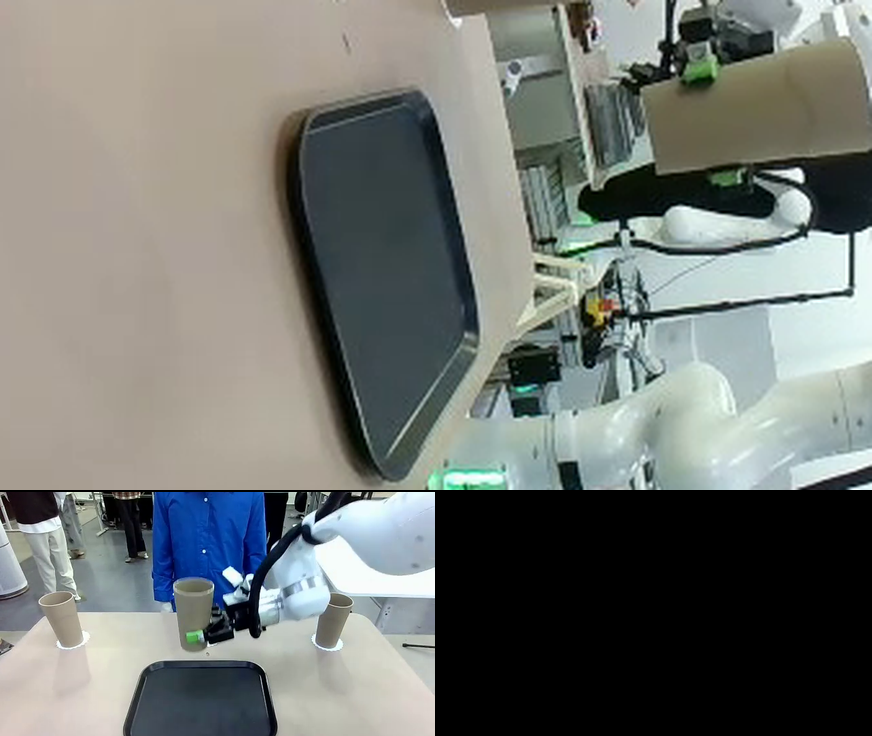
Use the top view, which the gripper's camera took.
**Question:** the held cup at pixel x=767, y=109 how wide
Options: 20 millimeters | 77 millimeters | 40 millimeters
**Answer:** 77 millimeters

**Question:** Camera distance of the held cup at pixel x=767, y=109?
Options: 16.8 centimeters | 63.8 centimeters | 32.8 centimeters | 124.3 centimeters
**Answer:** 63.8 centimeters

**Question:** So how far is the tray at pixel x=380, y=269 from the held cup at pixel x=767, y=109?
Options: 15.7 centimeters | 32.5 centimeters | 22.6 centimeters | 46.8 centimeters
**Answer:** 32.5 centimeters

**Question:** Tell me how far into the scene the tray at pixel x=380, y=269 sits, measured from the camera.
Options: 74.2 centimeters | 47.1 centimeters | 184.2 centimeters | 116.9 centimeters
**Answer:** 74.2 centimeters

